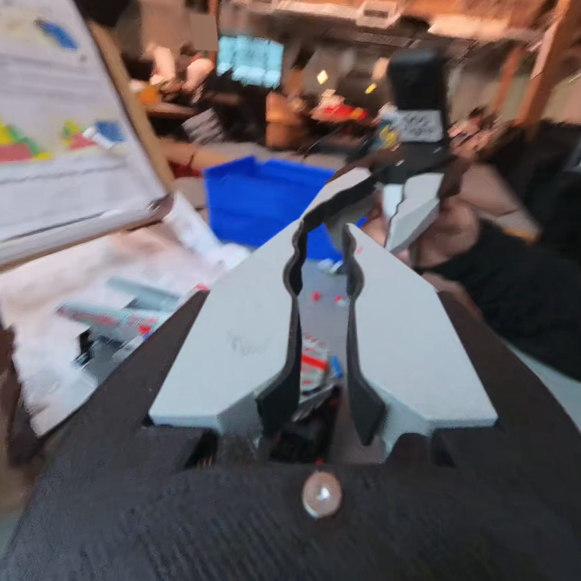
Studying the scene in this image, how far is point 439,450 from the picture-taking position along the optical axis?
62mm

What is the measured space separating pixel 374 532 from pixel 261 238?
469mm

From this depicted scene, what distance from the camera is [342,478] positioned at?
54 millimetres

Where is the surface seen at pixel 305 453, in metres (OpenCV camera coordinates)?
(0.011, 0.097, 0.218)

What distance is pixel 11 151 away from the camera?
291mm

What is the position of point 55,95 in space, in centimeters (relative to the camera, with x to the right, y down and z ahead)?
(-22.0, -18.8, 32.9)

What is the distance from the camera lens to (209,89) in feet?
12.185

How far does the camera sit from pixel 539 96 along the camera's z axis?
2856mm

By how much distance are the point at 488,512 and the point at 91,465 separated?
2.47 inches

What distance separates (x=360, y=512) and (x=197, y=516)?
0.90 inches

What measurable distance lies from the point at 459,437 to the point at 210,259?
41.6 cm

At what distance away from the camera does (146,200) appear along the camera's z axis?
394 mm

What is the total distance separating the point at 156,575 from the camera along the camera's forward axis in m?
0.048

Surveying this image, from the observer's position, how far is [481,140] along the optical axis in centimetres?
363.7

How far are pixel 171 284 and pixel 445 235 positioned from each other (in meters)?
0.274

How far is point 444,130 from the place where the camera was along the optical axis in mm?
269

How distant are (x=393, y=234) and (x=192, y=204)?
0.518 metres

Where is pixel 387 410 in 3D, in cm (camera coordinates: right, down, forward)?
(2.0, 2.3, 6.9)
